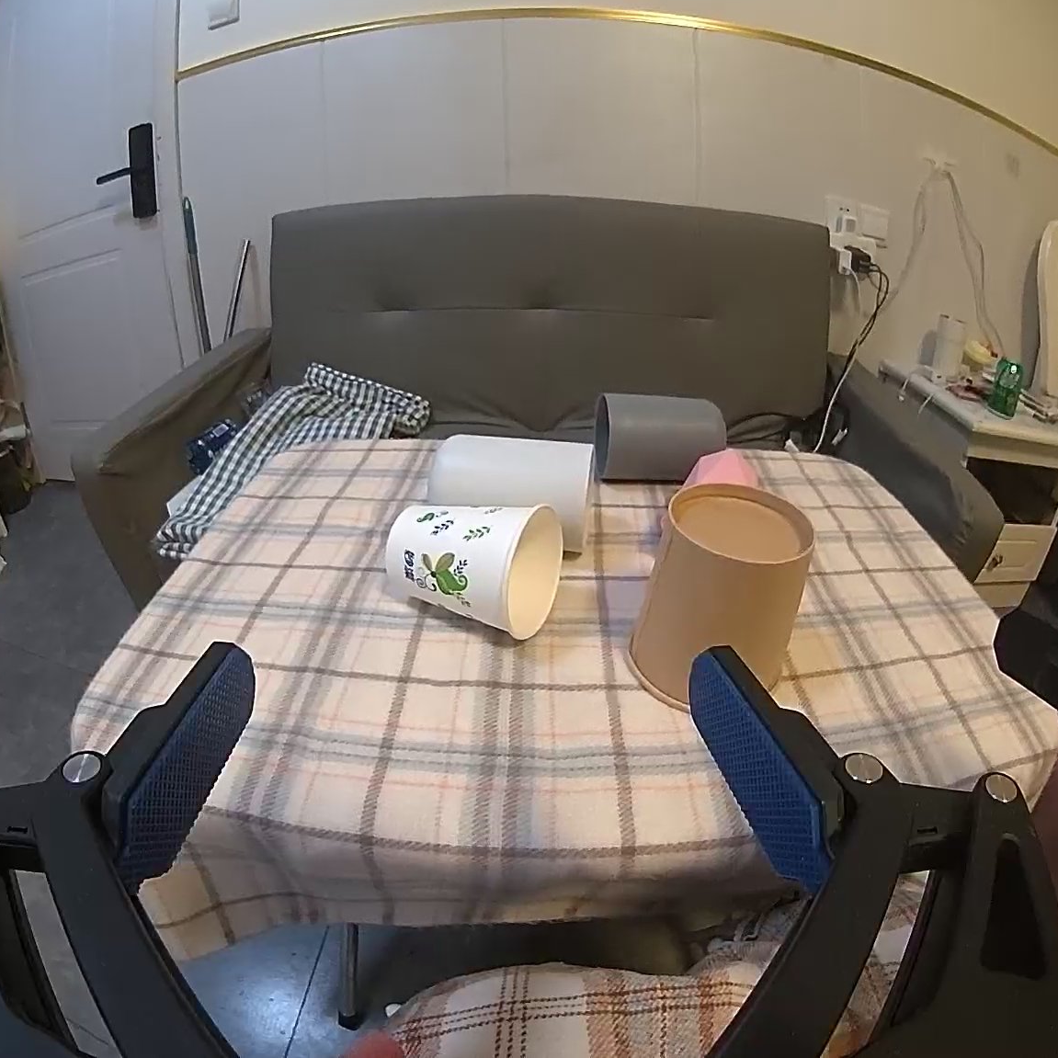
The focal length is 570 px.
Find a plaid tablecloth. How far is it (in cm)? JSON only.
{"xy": [455, 719], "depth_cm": 25.0}
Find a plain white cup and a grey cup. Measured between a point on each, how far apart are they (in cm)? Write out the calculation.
Plain white cup: pixel (515, 484), depth ≈ 34.1 cm
Grey cup: pixel (662, 436), depth ≈ 42.2 cm
Gap across the image ≈ 12.9 cm
Depth gap = 42.2 - 34.1 = 8.1 cm
Distance = sqrt(gap across the image^2 + depth gap^2) = sqrt(12.9^2 + 8.1^2) = 15.2 cm
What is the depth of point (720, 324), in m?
0.965
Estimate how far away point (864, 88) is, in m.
0.760
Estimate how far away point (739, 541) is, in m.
0.230
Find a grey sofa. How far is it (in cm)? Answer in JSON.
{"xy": [547, 305], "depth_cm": 101.2}
